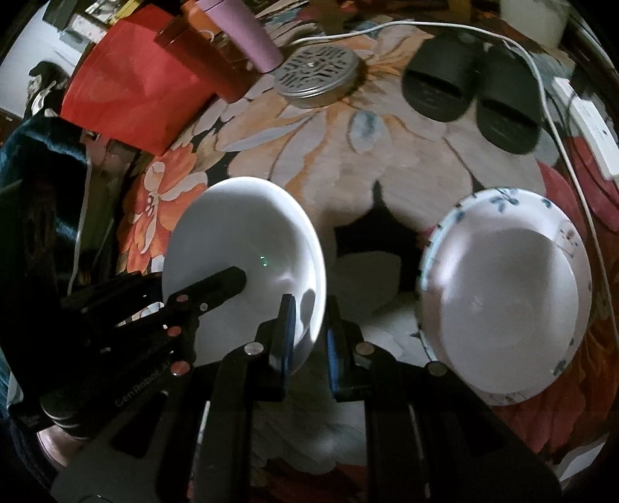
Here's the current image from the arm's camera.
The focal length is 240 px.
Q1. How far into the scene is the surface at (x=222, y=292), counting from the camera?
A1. The depth is 13.5 cm.

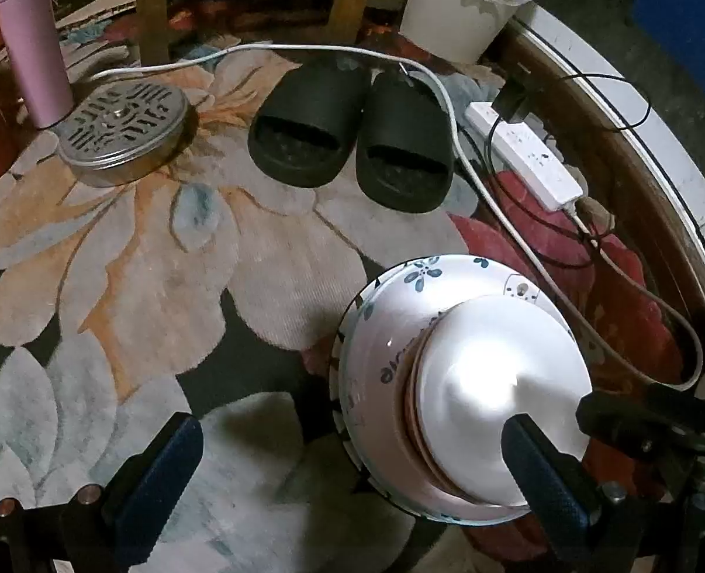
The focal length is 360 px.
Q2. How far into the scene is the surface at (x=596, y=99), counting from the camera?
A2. The depth is 45.0 cm.

